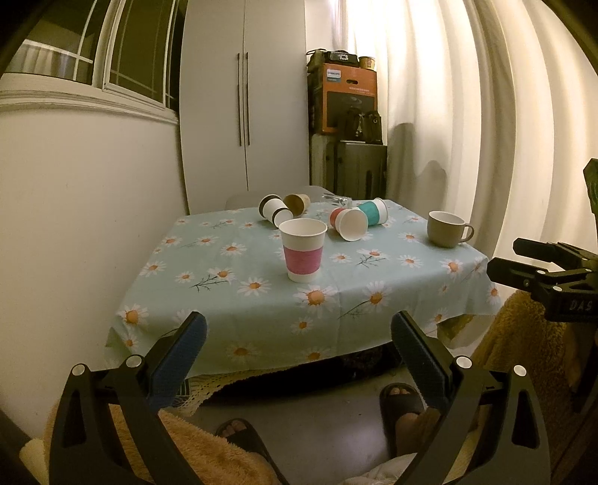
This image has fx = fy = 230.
- Depth to pixel [133, 294], please. In inches, please.
= 13.4
- Tell me the distance from the viewpoint to the pink-banded paper cup @ [302, 249]. In inches, please.
= 13.6
- Along the viewing direction, how far away is the table @ [373, 328], in inches?
= 15.6
- Camera distance of pixel [481, 285], in inches?
= 17.1
- So how far away from us is the teal-banded cup @ [372, 212] in this picture, in inches?
= 22.5
